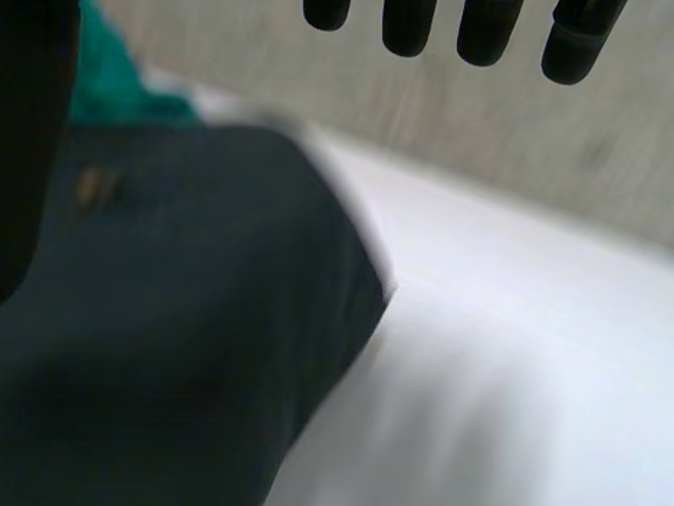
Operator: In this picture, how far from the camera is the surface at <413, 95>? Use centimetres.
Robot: 63.7 centimetres.
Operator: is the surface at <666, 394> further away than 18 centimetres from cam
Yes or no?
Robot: Yes.
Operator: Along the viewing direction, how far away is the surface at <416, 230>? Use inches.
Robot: 17.3 inches.
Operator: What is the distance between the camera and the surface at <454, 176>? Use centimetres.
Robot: 63.7 centimetres.
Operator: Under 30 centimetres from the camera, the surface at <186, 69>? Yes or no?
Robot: No.
